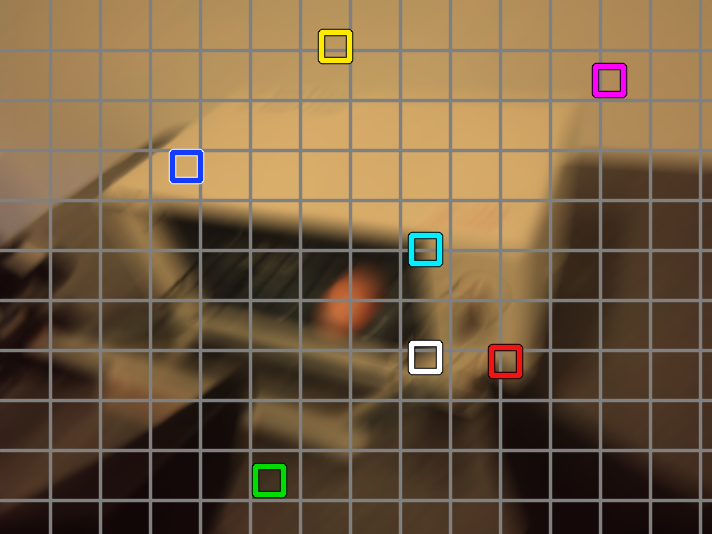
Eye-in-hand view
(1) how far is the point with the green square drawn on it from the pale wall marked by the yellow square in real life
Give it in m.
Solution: 0.586 m
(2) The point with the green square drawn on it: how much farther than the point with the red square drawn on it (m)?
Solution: 0.065 m
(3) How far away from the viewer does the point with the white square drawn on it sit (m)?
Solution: 0.412 m
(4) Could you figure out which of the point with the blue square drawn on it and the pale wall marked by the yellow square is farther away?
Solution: the pale wall marked by the yellow square
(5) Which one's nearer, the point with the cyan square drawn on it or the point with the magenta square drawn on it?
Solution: the point with the cyan square drawn on it
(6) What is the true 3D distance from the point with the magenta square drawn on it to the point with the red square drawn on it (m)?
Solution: 0.464 m
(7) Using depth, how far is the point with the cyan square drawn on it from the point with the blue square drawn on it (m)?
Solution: 0.239 m
